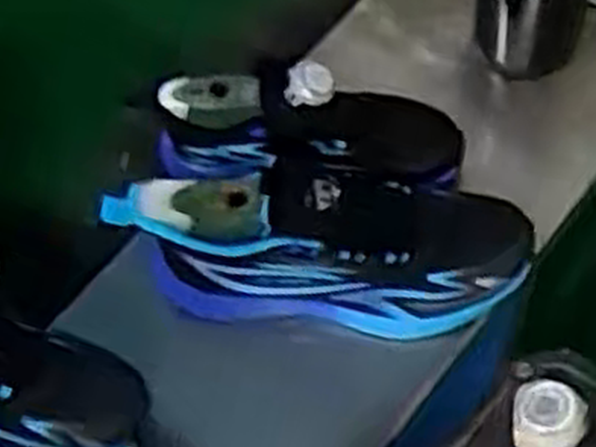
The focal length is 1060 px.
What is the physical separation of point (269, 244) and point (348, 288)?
63mm

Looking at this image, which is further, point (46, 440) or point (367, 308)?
point (367, 308)

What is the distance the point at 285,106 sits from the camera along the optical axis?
0.703 metres

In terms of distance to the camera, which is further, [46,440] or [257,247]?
[257,247]

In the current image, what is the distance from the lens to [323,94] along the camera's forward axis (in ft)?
2.258

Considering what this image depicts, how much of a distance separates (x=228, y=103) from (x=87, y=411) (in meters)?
0.225

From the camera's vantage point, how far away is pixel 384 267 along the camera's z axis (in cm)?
68.4

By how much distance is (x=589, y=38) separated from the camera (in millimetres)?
811

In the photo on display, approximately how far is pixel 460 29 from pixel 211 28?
0.246 m

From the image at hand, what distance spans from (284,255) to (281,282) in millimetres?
27

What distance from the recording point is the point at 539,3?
2.345 feet

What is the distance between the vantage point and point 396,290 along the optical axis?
2.279ft

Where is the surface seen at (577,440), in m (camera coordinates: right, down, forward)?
(0.142, 0.110, 0.534)

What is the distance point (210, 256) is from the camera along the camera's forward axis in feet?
2.264

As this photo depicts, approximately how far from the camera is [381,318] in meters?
0.713

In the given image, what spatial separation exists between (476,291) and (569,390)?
158mm

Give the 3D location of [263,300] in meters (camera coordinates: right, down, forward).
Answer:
(-0.023, 0.052, 0.723)

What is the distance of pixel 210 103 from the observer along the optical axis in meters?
0.719

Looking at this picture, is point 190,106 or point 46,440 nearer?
point 46,440

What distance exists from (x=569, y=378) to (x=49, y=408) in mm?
283

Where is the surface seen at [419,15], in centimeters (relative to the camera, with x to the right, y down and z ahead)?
(9.8, -16.9, 85.7)
